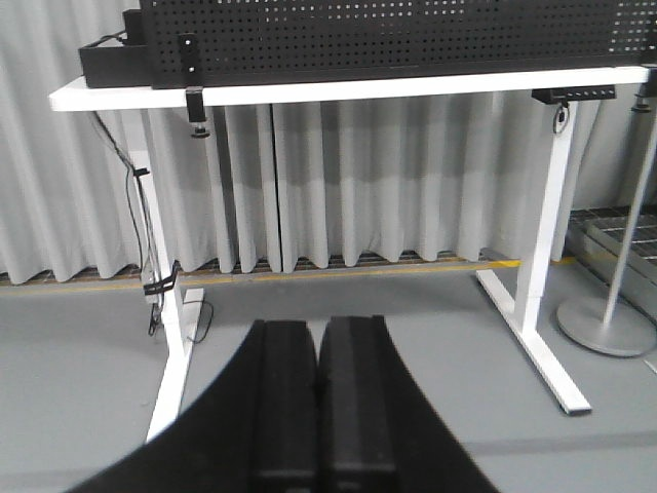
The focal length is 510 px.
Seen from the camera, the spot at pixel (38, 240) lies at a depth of 1.86 m.
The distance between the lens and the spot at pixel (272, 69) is 0.94 m.
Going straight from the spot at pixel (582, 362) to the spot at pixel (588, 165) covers 0.87 m.
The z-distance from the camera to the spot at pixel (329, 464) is 0.08 m.
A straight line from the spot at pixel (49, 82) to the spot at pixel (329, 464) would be 1.82 m long.
